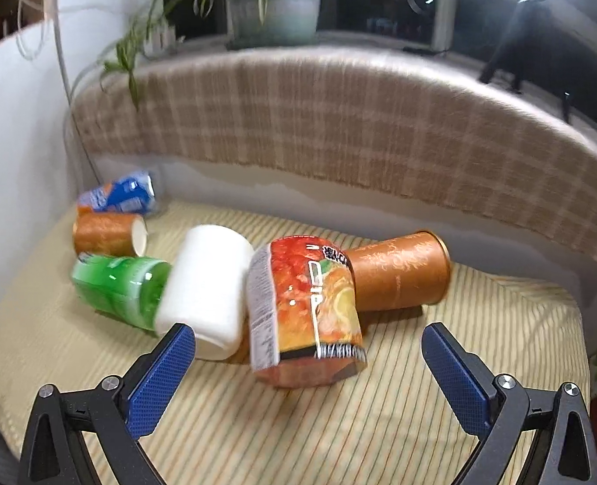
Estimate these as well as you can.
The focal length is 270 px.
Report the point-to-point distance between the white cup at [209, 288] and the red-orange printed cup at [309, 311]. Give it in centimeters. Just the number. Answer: 8
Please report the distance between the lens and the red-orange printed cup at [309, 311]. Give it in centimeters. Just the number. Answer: 16
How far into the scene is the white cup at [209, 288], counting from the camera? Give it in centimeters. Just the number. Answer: 19
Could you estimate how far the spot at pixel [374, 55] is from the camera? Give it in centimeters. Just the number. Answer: 24
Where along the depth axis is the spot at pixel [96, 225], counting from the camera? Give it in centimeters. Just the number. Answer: 25
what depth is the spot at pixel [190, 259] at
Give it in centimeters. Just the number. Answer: 20
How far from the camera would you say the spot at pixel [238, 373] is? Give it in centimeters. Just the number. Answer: 20
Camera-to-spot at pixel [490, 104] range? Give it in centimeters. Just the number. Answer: 17
